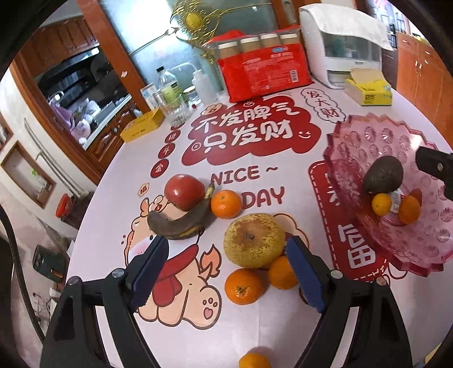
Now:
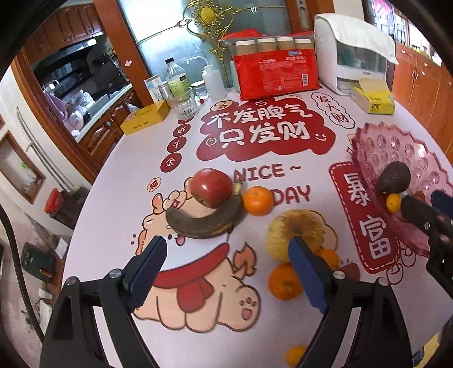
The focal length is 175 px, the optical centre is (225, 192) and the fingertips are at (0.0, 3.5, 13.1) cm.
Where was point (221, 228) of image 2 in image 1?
[188, 231]
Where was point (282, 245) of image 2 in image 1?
[233, 249]
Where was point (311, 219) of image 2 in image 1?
[265, 224]
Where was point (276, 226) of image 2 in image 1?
[229, 230]
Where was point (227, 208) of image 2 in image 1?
[194, 211]
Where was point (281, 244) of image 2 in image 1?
[232, 249]
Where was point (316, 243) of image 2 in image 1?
[271, 249]
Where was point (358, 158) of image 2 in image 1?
[333, 155]
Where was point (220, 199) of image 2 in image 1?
[190, 203]
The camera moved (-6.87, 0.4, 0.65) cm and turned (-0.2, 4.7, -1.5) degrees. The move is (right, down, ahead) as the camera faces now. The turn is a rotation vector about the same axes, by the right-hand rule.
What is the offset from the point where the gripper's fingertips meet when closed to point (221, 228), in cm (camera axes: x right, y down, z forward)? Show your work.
Same point in image 1: (188, 231)
Lens distortion: small
Without the rotation = (188, 231) rotated by (0.2, -4.7, 1.5) degrees = (172, 230)
Shift in x = 172 - 221 = -49 px
Pixels from centre = 172 - 225 = -53 px
Depth = (focal length * move right - pixels from centre * move ahead) / shift = (175 * (-6.87) - (-53) * 0.65) / (-49) = (-1202.25 - (-34.45)) / (-49) = -1167.8 / (-49) = 23.8 cm
Right of the camera ≈ -0.6 cm
Down from the camera ≈ 5.1 cm
Offset = (right, down, depth) - fingertips = (-0.6, 5.1, 23.8) - (0.0, 3.5, 13.1) = (-0.6, 1.6, 10.7) cm
Would closing now pinch that exact spot? no
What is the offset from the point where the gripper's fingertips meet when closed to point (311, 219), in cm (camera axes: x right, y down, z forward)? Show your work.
Same point in image 1: (265, 224)
Lens distortion: too large to triangulate
Estimated depth ≈ 17.7 cm
Right of the camera ≈ 9.6 cm
Down from the camera ≈ 3.1 cm
Offset = (right, down, depth) - fingertips = (9.6, 3.1, 17.7) - (0.0, 3.5, 13.1) = (9.6, -0.4, 4.6) cm
Would closing now pinch that exact spot? no
